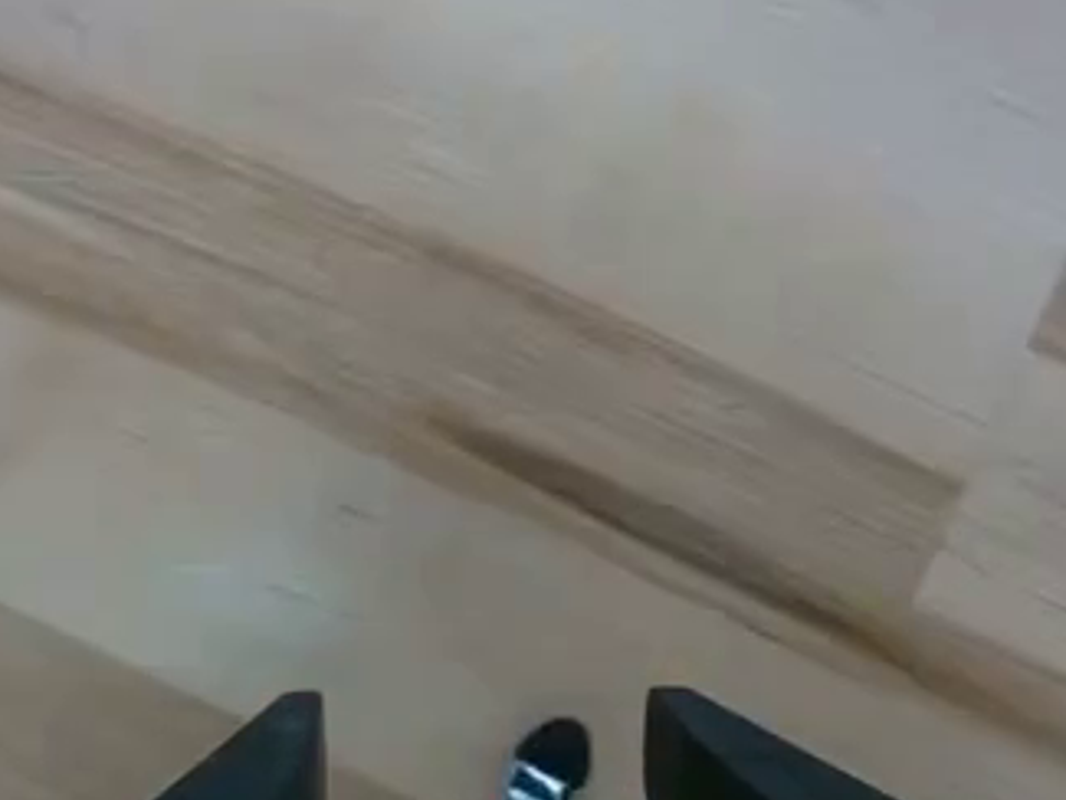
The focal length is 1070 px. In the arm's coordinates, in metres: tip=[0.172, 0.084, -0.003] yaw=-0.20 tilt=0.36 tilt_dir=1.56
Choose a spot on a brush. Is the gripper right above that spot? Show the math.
Brush: at (552, 755)
Spot straight below the gripper: (504, 725)
Error right in the image ≈ 0.005 m
Error up in the image ≈ -0.003 m
Image right, in the arm's axes = (cos(yaw), sin(yaw)) = (cos(-0.20), sin(-0.20)) = (0.980, -0.199)
Image up, in the arm's axes = (-sin(yaw), cos(yaw)) = (0.199, 0.980)
Move = error right × image right + error up × image up = 0.005 × (0.980, -0.199) + (-0.003) × (0.199, 0.980) = (0.004, -0.004) m
New position = tip + move = (0.172, 0.084) + (0.004, -0.004) = (0.176, 0.080) m
Length of the move = √(0.004² + (-0.004)²) = 0.006 m
Lined up (within 0.02 m)? 0.006 < 0.02, so yes
